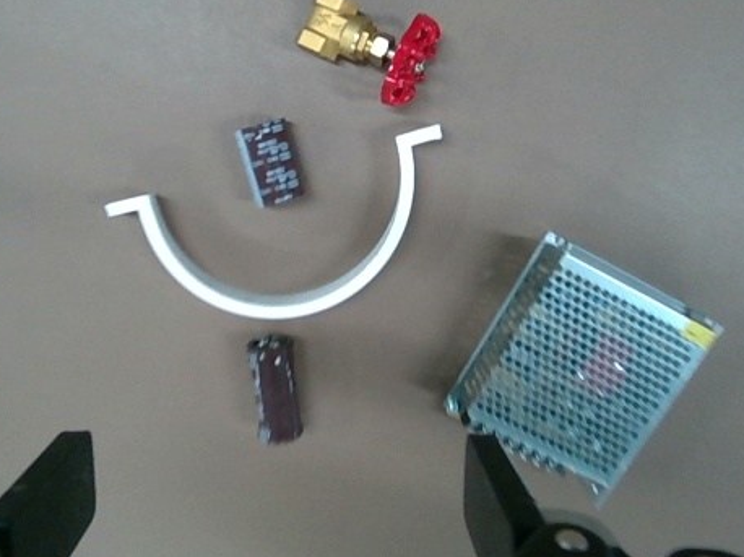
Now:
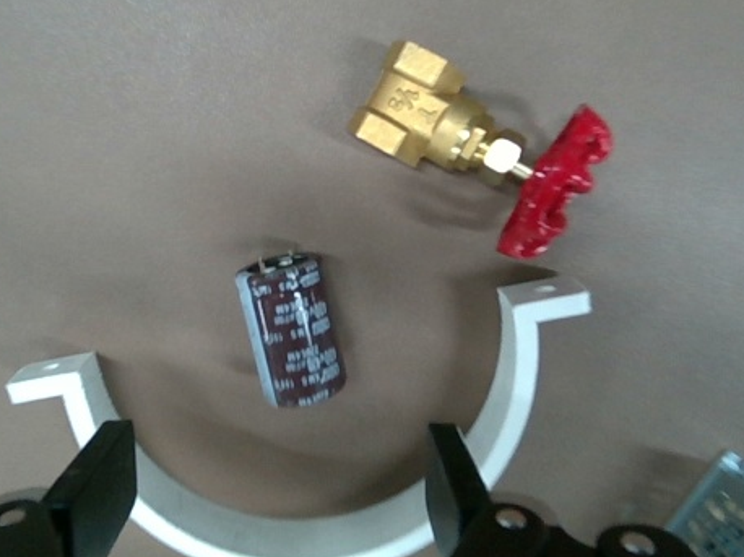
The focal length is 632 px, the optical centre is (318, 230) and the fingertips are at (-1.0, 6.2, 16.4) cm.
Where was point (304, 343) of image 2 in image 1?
[275, 165]
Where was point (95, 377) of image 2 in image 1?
[155, 206]
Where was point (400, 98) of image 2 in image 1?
[321, 19]
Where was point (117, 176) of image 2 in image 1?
[161, 83]
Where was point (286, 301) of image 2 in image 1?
[263, 140]
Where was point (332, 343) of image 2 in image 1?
[293, 167]
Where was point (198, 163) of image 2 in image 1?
[209, 71]
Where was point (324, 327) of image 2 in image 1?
[287, 156]
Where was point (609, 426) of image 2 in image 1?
[474, 223]
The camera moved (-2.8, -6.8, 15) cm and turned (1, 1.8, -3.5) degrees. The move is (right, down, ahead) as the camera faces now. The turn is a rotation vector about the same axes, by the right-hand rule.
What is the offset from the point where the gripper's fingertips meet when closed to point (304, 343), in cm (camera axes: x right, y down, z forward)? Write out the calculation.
In image 1: (275, 165)
Lens distortion: small
With the camera's turn undone = (275, 165) rotated by (-1, -1.8, 3.5) degrees = (259, 173)
Parallax in y = 173 - 343 = -170 px
Pixels from centre = 173 - 230 = -57 px
Depth = (focal length × move down - pixels from centre × move ahead) / parallax = (632 × (-6.8) - (-57) × 15) / (-170) = (-4297.6 - (-855)) / (-170) = -3442.6 / (-170) = 20.3 cm
Right of the camera = (x - centre x) × depth / focal length = (304 - 318) × 20.3 / 632 = -0.4 cm
Down from the camera = (y - centre y) × depth / focal length = (343 - 230) × 20.3 / 632 = 3.6 cm
Offset = (right, down, depth) - fingertips = (-0.4, 3.6, 20.3) - (-1.0, 6.2, 16.4) = (0.6, -2.6, 3.9) cm
Between the fingers? no
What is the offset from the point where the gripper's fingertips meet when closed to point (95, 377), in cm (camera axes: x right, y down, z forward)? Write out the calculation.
In image 1: (155, 206)
Lens distortion: small
With the camera's turn undone = (155, 206) rotated by (-1, -1.8, 3.5) degrees = (135, 206)
Parallax in y = 206 - 377 = -171 px
Pixels from centre = 206 - 230 = -24 px
Depth = (focal length × move down - pixels from centre × move ahead) / parallax = (632 × (-6.8) - (-24) × 15) / (-171) = (-4297.6 - (-360)) / (-171) = -3937.6 / (-171) = 23.0 cm
Right of the camera = (x - centre x) × depth / focal length = (95 - 318) × 23.0 / 632 = -8.1 cm
Down from the camera = (y - centre y) × depth / focal length = (377 - 230) × 23.0 / 632 = 5.3 cm
Offset = (right, down, depth) - fingertips = (-8.1, 5.3, 23.0) - (-1.0, 6.2, 16.4) = (-7.1, -0.9, 6.6) cm
Between the fingers? no
